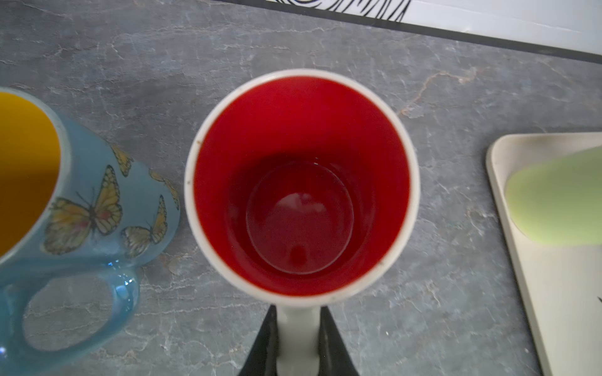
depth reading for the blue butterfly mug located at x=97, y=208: 109 mm
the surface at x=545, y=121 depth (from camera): 266 mm
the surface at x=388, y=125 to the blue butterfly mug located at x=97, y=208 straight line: 147 mm
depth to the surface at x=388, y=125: 84 mm
